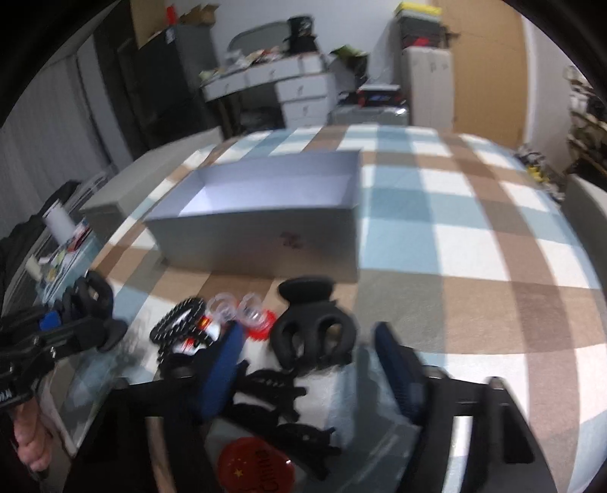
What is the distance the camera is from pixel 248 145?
466 mm

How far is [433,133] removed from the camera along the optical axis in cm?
38.1

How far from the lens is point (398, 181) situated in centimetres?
25.4

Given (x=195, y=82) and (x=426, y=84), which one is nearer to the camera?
(x=426, y=84)

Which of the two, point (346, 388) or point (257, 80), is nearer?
point (346, 388)

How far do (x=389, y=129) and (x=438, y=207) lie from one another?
0.303 metres

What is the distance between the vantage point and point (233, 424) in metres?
0.106

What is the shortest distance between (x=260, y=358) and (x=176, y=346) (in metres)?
0.062

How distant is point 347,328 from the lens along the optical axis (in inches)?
4.45

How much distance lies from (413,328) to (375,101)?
1.320m

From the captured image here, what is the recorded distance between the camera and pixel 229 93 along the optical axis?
1368mm

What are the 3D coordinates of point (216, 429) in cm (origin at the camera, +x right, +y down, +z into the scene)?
(-5.5, 9.8, 10.4)

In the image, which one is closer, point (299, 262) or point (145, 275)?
point (299, 262)

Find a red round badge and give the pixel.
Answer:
[256,465]

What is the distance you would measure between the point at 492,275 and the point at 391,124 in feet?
4.114

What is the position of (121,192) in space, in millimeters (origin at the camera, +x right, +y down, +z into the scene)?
(-385, -144, 347)

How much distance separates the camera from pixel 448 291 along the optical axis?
143 mm

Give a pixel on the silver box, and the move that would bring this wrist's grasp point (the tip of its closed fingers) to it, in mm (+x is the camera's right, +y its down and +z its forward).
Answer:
(258, 243), offset (-35, -50, 25)

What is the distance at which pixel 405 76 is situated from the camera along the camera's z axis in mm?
1100

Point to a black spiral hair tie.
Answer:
[174,321]
